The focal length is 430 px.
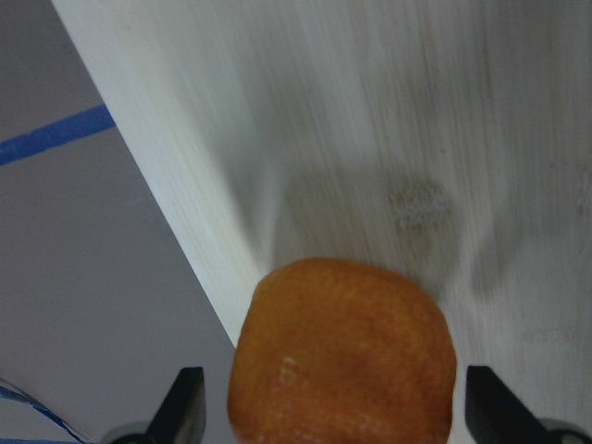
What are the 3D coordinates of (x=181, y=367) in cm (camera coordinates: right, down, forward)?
(-6.9, 8.6, 25.5)

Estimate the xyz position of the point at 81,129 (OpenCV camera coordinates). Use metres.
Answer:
(-0.090, -0.039, 0.179)

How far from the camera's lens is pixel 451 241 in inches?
6.06

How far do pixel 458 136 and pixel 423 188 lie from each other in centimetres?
2.1

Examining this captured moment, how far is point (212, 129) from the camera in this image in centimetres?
15.2

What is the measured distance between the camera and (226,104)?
0.479 ft

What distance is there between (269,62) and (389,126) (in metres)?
0.043

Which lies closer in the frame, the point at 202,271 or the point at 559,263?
the point at 559,263

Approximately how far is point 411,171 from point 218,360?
0.522 ft

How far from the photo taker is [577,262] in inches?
5.77

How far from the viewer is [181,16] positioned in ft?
0.441

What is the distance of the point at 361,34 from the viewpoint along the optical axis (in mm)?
125

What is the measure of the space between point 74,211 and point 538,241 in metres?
0.199

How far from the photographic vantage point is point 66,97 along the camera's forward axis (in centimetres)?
17.1

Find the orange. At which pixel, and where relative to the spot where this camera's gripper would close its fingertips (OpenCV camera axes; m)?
(341, 364), offset (-0.001, -0.019, -0.045)

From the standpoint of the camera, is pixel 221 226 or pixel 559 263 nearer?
pixel 559 263

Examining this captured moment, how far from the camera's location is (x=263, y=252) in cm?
17.7

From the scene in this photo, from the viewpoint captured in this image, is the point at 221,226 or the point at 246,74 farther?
the point at 221,226
